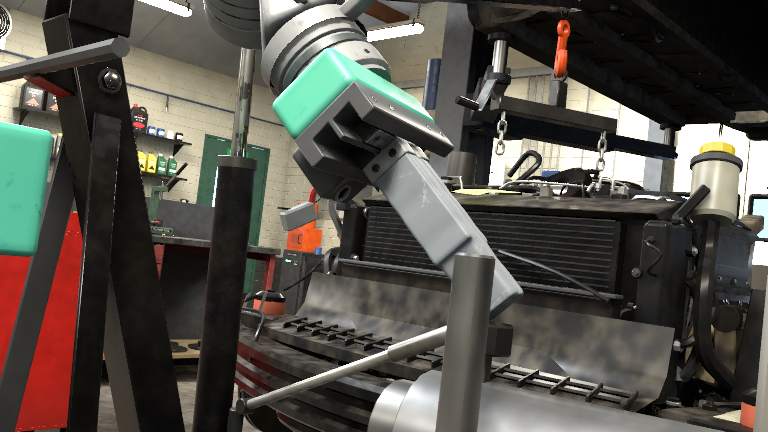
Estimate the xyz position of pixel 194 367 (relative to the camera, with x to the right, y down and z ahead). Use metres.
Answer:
(-1.306, 1.044, 5.027)

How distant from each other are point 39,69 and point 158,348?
0.45 metres

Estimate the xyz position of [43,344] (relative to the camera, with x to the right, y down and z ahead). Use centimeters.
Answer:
(-126.0, 47.5, 269.8)

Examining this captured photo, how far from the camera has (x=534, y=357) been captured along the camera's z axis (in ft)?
4.54

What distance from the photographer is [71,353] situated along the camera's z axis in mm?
2776

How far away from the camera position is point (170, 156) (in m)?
8.00

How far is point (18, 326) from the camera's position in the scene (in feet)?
3.71

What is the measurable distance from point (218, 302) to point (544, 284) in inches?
25.30

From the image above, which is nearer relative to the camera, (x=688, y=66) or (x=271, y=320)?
(x=271, y=320)

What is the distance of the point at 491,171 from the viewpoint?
22.966 feet

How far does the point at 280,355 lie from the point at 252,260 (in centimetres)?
767.3

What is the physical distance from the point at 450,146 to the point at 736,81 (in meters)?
3.51

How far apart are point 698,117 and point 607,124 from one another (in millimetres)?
2421

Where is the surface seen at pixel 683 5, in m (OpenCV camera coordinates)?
(1.222, -0.859, 2.976)

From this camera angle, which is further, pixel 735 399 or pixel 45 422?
pixel 45 422

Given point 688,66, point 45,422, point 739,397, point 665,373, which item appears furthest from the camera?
point 688,66

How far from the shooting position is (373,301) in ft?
5.62

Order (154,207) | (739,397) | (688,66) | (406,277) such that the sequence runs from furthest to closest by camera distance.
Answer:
(154,207), (688,66), (406,277), (739,397)

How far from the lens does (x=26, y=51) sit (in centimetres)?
703.5

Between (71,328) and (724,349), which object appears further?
(71,328)

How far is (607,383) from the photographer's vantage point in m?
1.27

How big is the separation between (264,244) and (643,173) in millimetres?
4860

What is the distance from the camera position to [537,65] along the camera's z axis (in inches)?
274.30
